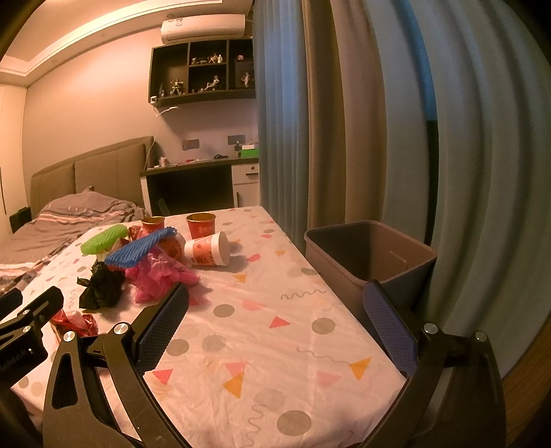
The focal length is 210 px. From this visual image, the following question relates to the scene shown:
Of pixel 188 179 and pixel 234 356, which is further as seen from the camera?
pixel 188 179

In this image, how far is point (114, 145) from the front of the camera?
1.562 metres

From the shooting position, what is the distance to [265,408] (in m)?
0.154

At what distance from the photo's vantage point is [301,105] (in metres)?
0.662

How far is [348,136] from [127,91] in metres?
2.243

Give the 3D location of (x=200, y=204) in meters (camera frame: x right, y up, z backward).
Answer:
(-0.644, 0.182, -1.779)

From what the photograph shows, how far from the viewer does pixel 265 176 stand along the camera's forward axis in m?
1.400

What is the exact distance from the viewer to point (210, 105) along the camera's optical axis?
1792 millimetres

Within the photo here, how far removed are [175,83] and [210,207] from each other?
49.98 inches

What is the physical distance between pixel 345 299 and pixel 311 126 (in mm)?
492

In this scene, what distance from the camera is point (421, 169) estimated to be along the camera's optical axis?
363 millimetres

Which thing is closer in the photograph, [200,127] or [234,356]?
[234,356]

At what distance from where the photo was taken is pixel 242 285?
36.5 cm

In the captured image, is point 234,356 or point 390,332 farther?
point 234,356

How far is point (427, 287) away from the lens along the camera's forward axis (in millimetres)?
337

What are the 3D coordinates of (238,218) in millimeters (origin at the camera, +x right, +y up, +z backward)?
(-122, 25, -717)

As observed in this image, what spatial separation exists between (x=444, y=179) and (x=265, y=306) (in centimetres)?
39.7

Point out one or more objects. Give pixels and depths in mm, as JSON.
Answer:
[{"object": "grey bin", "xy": [372, 255], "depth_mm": 548}, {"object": "curtain", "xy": [344, 120], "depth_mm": 507}]
